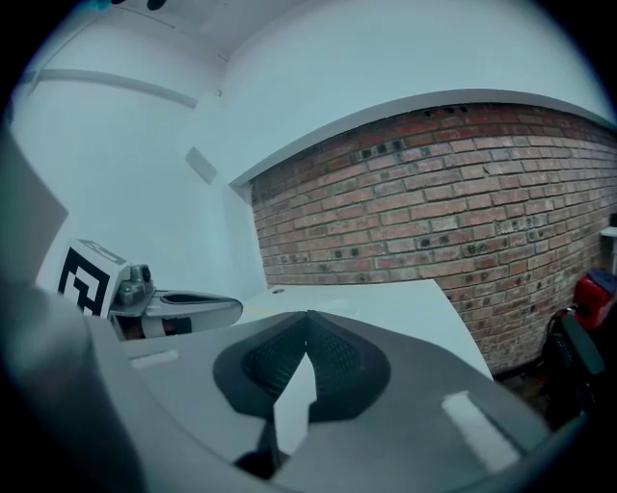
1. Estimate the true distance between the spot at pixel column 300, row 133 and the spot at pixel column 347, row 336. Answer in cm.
69.2 cm.
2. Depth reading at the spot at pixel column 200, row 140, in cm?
68.4 cm.
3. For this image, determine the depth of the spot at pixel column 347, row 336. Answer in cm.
7.0 cm.
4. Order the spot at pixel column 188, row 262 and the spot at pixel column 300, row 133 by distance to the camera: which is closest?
The spot at pixel column 300, row 133.
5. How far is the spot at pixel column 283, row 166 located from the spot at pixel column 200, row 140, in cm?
61.1 cm.
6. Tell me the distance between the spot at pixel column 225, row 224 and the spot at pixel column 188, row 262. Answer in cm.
29.7 cm.
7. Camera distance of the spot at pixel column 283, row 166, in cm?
75.2 cm.
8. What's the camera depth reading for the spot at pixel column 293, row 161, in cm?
72.1 cm.
